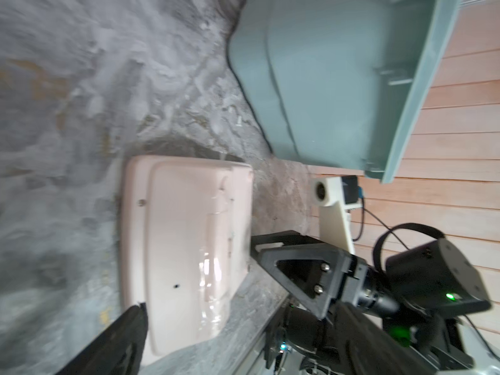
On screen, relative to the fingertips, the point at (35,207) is higher.
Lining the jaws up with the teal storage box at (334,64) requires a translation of 6.4 centimeters right and 9.6 centimeters up.
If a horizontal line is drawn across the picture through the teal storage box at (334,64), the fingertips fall below it.
